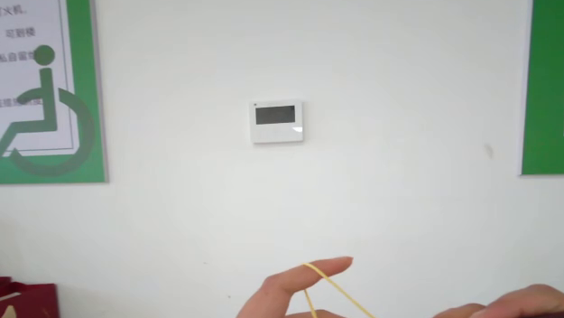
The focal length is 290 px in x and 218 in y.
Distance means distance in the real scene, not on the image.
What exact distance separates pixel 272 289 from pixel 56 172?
58.9cm

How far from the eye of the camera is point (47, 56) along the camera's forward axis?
569 mm

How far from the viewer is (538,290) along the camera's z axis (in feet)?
0.423

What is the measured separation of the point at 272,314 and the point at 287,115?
409 mm

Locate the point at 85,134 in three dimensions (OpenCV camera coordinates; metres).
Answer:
(-0.346, -0.052, 0.540)

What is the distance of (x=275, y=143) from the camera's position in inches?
19.12

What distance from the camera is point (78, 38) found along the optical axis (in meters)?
0.564

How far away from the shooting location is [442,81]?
460mm

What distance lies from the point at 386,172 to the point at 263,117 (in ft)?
0.744

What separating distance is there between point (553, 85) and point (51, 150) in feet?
2.658

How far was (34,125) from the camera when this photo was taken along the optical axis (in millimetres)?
563

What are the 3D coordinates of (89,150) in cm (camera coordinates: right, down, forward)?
(-34.4, -1.5, 53.8)

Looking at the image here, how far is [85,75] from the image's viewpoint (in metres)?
0.556

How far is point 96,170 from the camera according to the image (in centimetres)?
53.4

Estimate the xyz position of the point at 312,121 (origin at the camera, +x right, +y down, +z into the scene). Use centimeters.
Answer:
(5.0, -7.4, 48.2)

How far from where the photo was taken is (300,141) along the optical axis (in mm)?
481

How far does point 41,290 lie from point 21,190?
0.265m

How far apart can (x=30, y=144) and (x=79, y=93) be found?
161 mm
